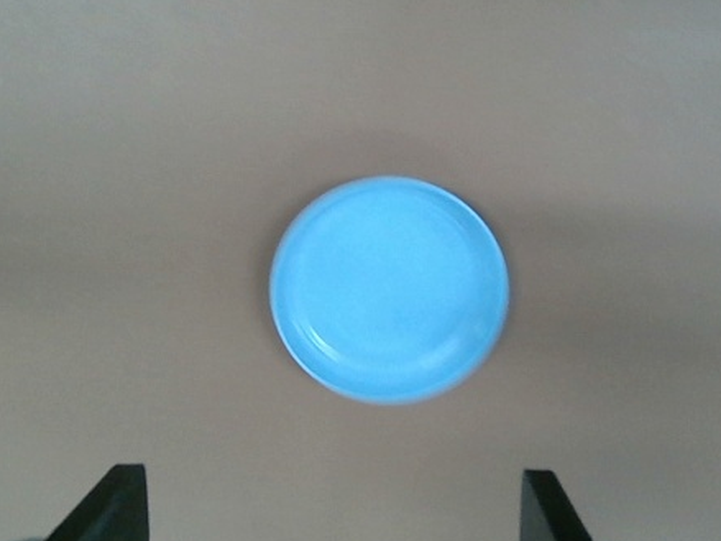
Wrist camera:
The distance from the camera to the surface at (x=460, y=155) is 52.9 cm.
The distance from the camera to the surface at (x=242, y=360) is 58.5 cm.
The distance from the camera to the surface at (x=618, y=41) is 50.2 cm.
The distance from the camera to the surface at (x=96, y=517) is 12.7 cm.
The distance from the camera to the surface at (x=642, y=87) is 51.2 cm.
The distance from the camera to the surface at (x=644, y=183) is 53.6 cm.
